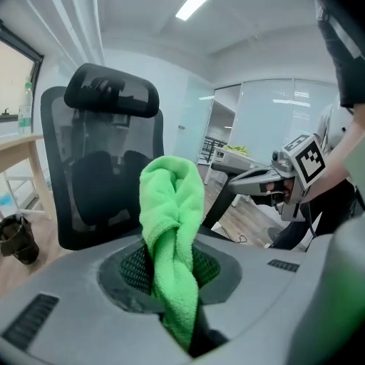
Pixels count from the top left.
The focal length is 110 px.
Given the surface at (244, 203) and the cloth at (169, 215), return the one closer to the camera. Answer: cloth at (169, 215)
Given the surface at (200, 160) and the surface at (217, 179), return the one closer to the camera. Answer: surface at (217, 179)
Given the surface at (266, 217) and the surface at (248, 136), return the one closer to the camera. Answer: surface at (266, 217)
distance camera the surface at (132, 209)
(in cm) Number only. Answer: 38
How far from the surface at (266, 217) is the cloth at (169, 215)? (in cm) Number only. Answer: 198
